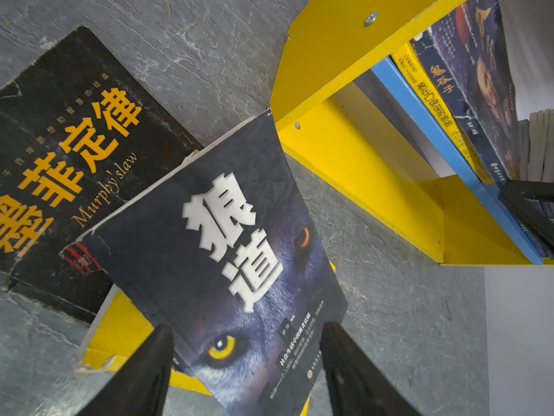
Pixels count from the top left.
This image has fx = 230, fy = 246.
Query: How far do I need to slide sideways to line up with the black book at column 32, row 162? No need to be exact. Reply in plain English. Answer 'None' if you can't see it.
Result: Around 13 centimeters left.
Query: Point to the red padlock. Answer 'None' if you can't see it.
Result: None
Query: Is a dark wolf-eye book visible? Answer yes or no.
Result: yes
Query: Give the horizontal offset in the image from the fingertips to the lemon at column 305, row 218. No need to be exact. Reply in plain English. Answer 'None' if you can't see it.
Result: None
